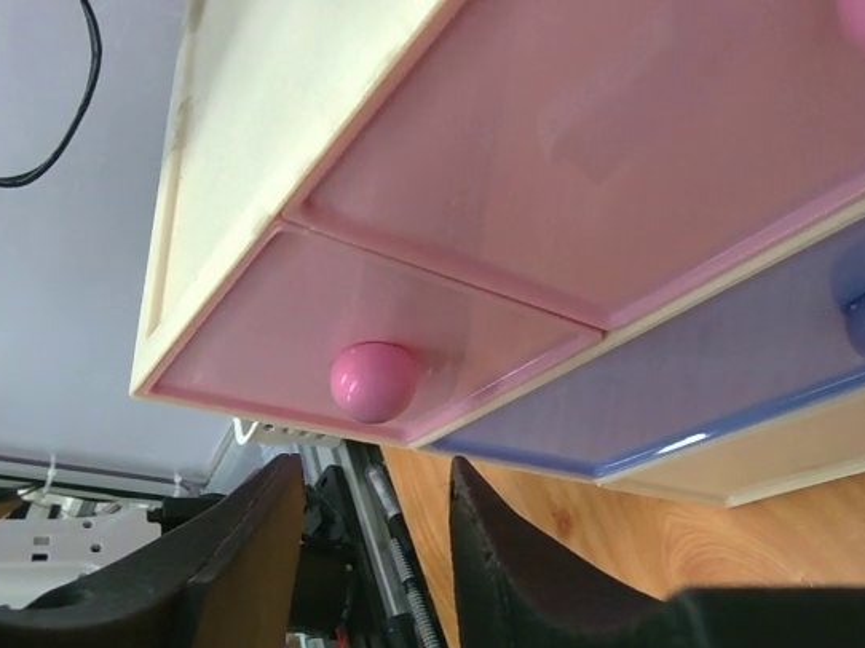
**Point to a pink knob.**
377,382

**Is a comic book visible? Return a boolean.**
false

